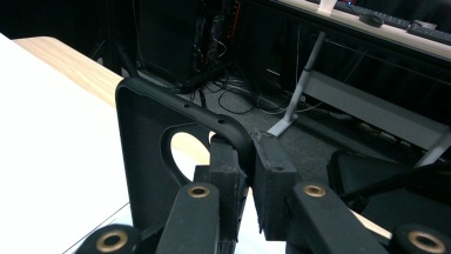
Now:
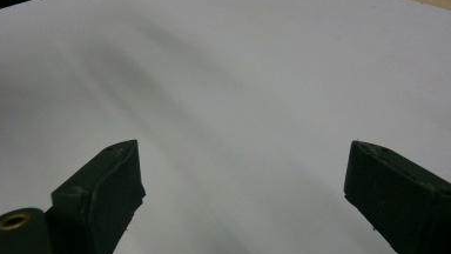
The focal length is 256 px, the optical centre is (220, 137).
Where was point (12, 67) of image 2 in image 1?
out of view
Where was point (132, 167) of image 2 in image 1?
on the gripper
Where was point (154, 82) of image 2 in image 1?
out of view
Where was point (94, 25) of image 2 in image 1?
out of view
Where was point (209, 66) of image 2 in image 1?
out of view
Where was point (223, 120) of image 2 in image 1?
out of view
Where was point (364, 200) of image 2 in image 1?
on the gripper
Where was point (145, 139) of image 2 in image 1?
out of view
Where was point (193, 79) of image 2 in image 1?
out of view
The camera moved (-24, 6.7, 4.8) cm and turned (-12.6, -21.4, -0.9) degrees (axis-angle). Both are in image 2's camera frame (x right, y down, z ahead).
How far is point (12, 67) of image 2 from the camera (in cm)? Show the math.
In image 1: out of view, so can't triangulate
Estimated depth: about 28.5 cm
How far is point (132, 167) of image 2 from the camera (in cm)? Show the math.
In image 1: it moves with the camera, so can't triangulate
Estimated depth: about 8.6 cm
